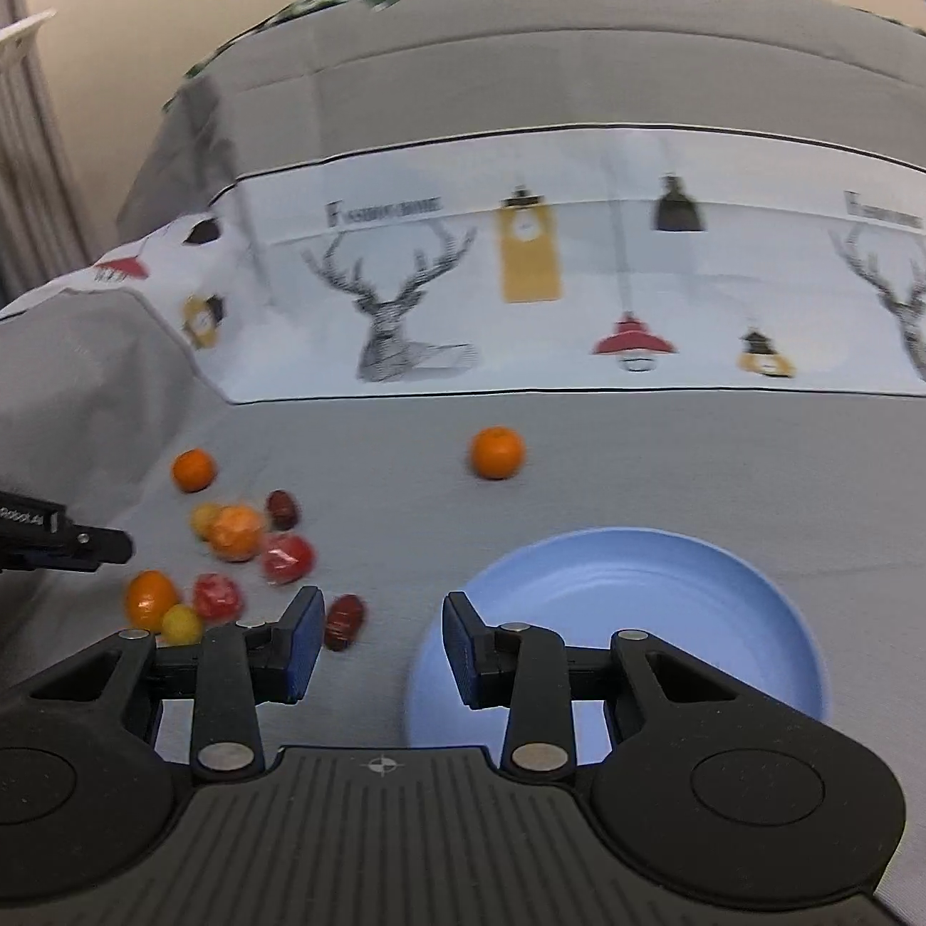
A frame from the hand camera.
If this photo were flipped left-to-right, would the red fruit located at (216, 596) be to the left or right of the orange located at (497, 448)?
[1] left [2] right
[2]
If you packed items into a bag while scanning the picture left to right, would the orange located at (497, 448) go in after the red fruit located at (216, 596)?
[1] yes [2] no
[1]
